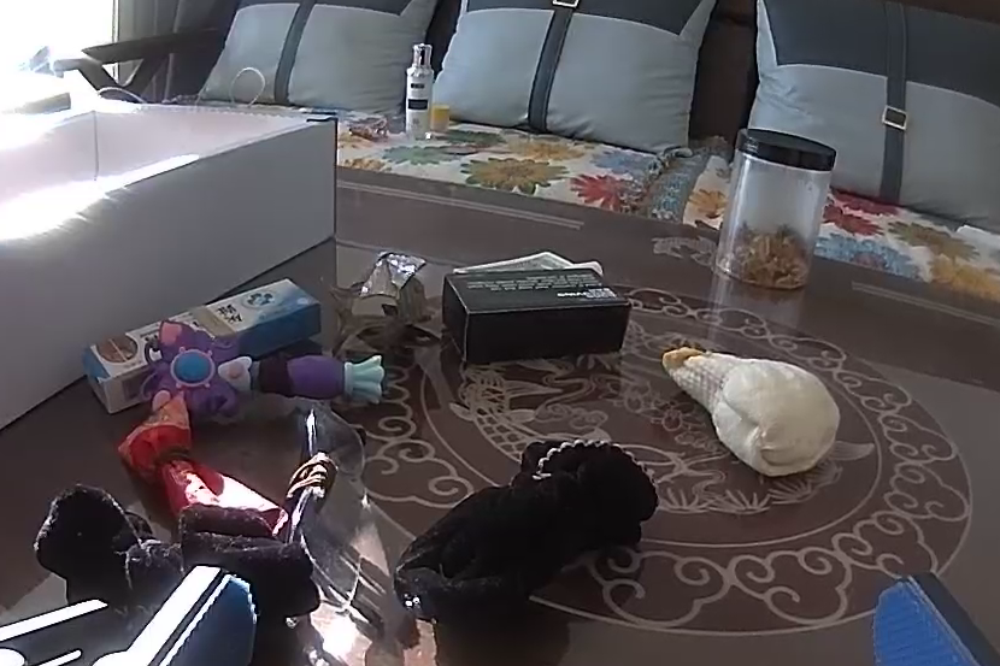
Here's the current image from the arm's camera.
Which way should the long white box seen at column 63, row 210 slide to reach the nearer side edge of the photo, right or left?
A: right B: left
B
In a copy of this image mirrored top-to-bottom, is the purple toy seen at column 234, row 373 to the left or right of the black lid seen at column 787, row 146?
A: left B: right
A
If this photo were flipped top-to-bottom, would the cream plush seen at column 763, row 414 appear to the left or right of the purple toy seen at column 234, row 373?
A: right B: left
A
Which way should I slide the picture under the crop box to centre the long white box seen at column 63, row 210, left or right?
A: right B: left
A
